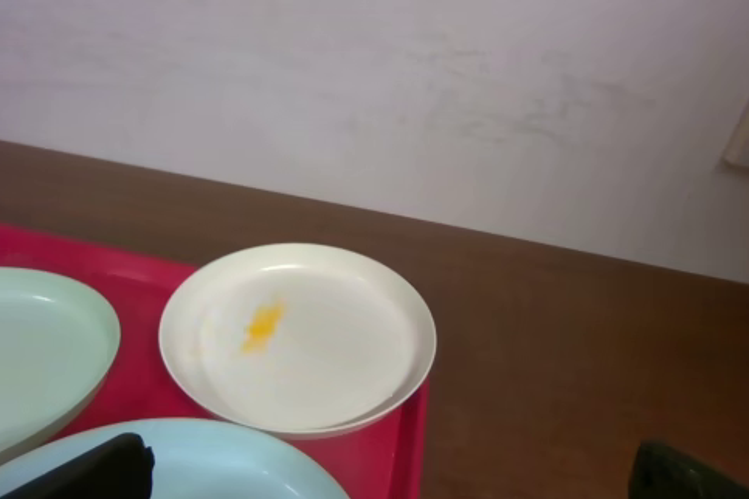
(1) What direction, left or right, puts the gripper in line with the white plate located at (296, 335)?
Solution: I'm going with left.
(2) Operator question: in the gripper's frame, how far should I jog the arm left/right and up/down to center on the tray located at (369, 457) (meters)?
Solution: It's 0.01 meters to the left and 0.15 meters down in the gripper's frame.
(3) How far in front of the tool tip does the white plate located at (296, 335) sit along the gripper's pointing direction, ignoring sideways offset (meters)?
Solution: 0.24 meters from the fingertips.
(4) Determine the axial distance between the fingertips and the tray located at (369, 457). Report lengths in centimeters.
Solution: Close to 15 centimeters.
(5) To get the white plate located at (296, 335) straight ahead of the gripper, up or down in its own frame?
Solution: Shift down.
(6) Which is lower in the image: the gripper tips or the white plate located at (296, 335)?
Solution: In the image, the gripper tips appear lower than the white plate located at (296, 335).
